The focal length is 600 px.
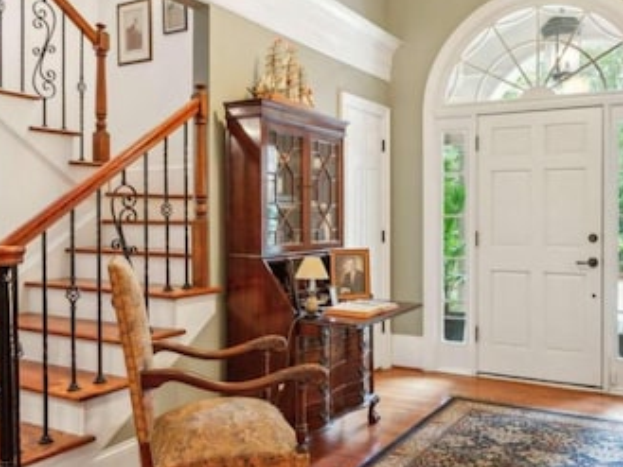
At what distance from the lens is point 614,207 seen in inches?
172

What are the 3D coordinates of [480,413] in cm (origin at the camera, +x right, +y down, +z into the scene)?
(114, 121, 397)

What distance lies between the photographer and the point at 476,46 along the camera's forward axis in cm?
497

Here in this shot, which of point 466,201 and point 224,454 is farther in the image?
point 466,201

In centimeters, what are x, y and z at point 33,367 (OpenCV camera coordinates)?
(-140, 68, 321)

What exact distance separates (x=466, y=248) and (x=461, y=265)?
16cm

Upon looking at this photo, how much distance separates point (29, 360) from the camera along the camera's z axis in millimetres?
3327

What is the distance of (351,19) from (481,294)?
2.46 meters

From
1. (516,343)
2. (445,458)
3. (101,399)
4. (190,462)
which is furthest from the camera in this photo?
(516,343)

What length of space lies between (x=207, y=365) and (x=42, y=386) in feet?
2.72

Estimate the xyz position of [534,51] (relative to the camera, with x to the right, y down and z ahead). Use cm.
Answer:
(181, -147, 470)

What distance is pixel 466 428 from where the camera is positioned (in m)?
3.70

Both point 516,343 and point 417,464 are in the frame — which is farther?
point 516,343

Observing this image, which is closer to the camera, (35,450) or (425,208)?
(35,450)

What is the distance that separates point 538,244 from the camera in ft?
15.4

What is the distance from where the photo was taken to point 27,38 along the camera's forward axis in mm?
4831

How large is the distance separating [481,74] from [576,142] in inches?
39.1

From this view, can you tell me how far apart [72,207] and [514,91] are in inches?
141

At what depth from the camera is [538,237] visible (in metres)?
4.69

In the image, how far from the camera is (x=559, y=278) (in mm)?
4612

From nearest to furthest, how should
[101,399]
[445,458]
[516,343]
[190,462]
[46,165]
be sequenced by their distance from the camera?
[190,462] → [101,399] → [445,458] → [46,165] → [516,343]

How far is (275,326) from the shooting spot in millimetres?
3301

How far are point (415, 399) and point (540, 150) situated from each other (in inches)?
86.2
